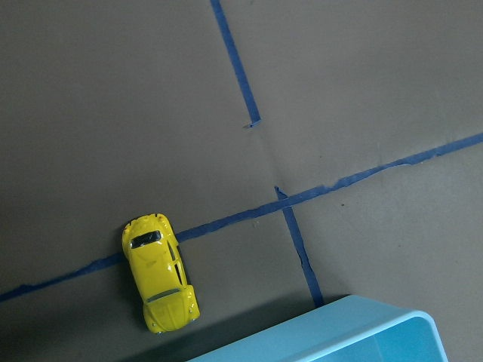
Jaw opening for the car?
about 4.1 cm
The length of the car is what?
about 10.4 cm
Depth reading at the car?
about 29.9 cm
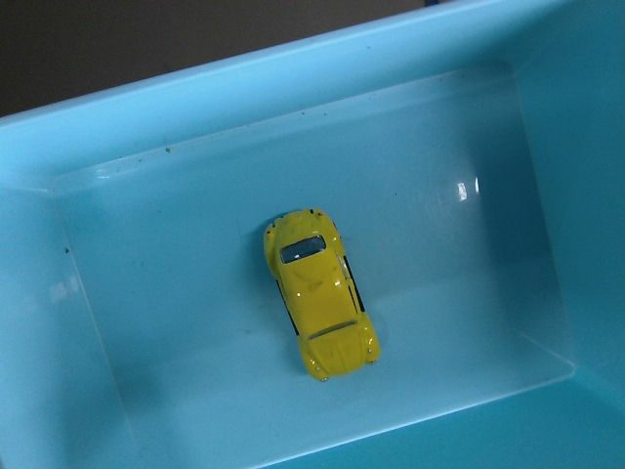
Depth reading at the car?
about 26.7 cm
